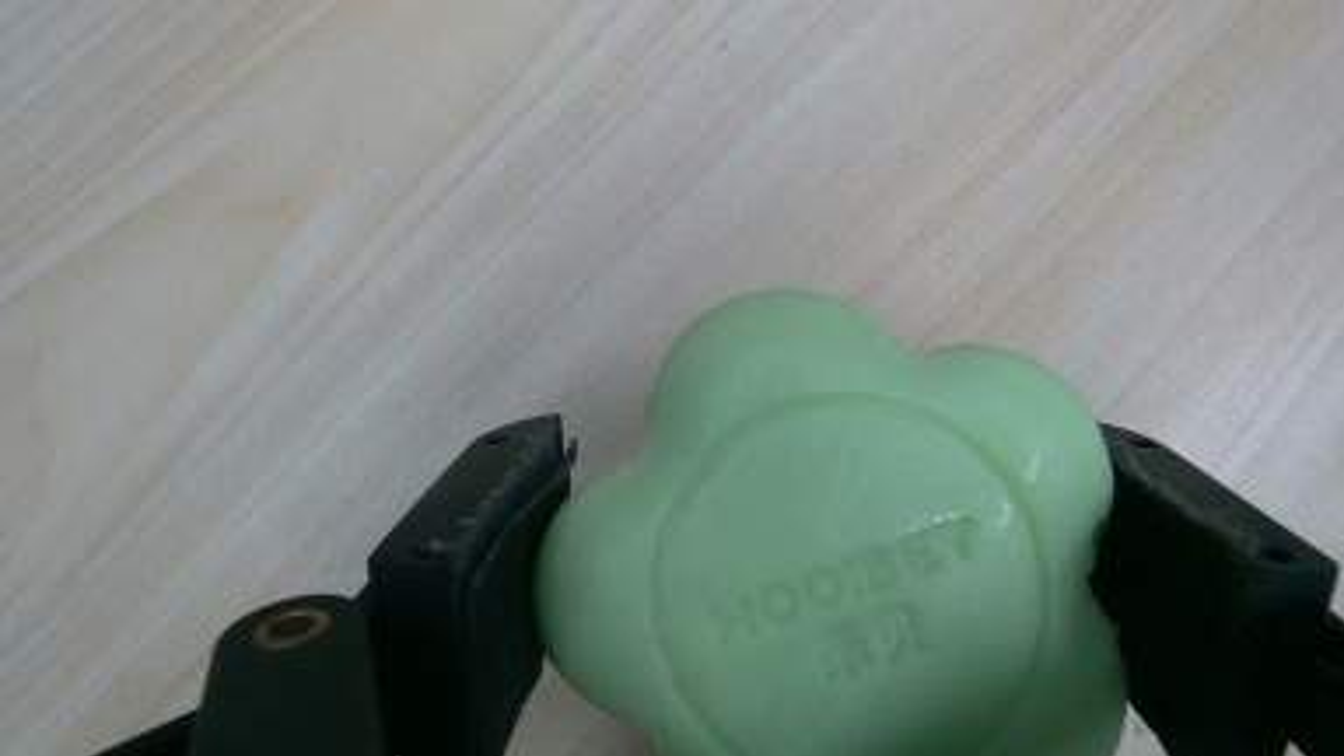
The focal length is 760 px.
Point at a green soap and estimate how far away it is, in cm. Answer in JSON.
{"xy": [817, 603], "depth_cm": 7.4}
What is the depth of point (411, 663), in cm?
6.9
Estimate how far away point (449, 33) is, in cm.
14.4
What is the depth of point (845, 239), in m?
0.137
